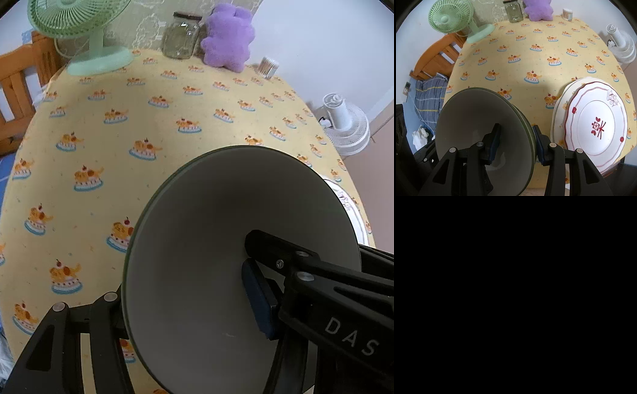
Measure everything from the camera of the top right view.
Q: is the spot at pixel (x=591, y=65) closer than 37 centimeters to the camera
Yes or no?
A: yes
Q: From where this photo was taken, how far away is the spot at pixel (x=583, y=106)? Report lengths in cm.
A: 14.0 centimeters
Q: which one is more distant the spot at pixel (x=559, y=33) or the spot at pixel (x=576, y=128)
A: the spot at pixel (x=559, y=33)
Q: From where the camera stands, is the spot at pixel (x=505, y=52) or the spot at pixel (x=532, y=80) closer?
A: the spot at pixel (x=532, y=80)
